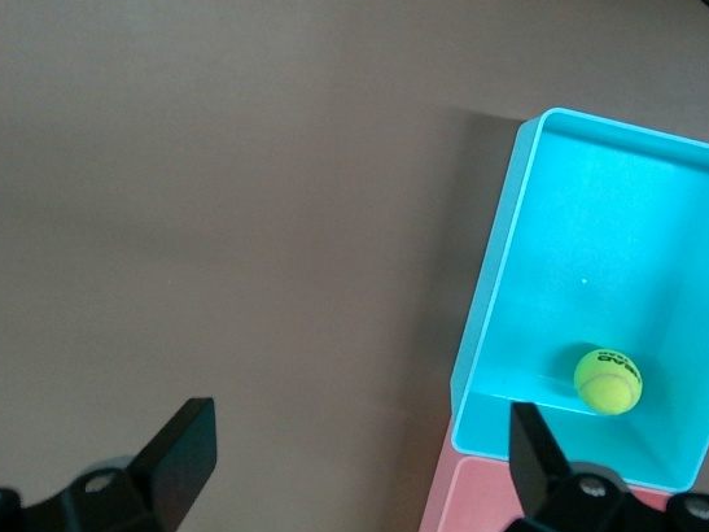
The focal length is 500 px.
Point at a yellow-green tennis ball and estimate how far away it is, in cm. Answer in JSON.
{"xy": [608, 378], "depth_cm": 50.0}
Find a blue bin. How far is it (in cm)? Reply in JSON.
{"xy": [639, 240], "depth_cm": 52.9}
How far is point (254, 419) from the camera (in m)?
0.562
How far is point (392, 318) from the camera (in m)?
0.541
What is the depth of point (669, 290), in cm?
54.1
